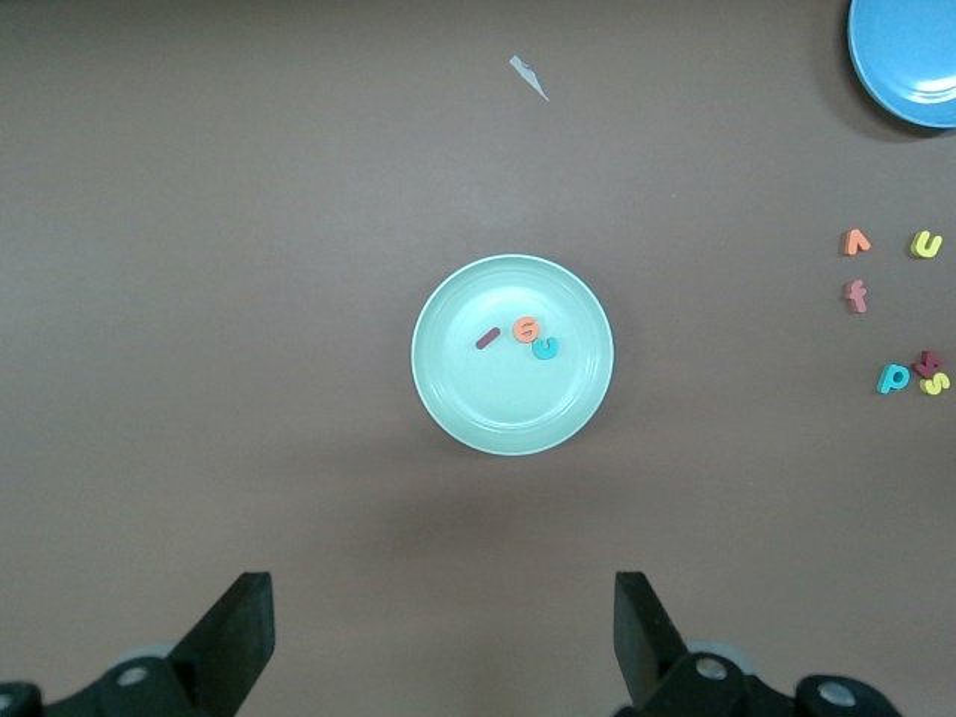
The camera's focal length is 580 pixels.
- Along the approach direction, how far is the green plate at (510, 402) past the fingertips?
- About 0.424 m.
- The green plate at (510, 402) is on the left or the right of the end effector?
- Right.
